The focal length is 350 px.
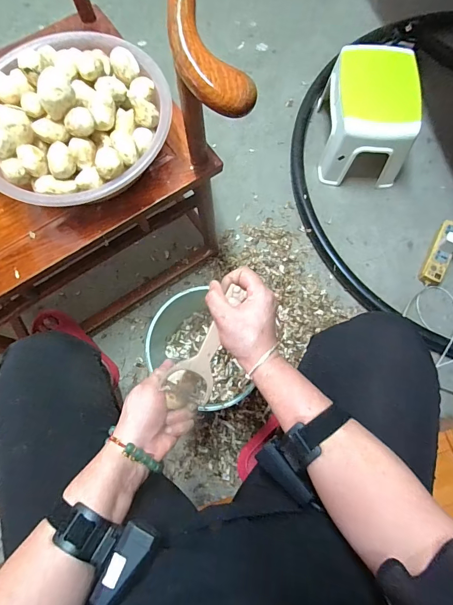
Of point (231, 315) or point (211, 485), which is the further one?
point (211, 485)

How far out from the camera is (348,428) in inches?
13.39

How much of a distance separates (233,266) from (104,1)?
110.2cm

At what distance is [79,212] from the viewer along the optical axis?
0.576 metres

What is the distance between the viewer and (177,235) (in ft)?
3.400

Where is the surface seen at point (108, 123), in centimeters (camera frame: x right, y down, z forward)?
(-17.2, -26.0, 51.3)

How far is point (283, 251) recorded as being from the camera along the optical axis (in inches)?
38.59

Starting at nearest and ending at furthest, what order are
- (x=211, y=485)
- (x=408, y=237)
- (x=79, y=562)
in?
(x=79, y=562)
(x=211, y=485)
(x=408, y=237)

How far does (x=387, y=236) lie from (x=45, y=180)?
34.31 inches

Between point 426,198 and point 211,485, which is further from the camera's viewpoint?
point 426,198

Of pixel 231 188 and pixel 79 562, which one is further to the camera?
pixel 231 188

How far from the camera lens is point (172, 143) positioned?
0.609 metres

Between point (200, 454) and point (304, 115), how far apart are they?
39.05 inches

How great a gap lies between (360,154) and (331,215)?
0.565 ft

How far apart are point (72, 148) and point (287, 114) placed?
2.698ft

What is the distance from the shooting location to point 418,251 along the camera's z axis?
987 millimetres

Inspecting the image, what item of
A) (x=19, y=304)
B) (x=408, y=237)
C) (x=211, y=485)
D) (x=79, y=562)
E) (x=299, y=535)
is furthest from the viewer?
(x=408, y=237)

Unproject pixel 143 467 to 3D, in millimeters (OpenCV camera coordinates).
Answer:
(-88, 174, 372)

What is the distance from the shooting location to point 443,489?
51.0cm

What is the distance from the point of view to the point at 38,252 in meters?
0.570

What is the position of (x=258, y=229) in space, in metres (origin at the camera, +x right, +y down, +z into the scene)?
(0.092, -0.210, 1.002)

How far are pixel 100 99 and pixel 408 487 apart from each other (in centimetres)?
60.1

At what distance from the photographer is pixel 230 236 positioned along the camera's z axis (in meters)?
0.991
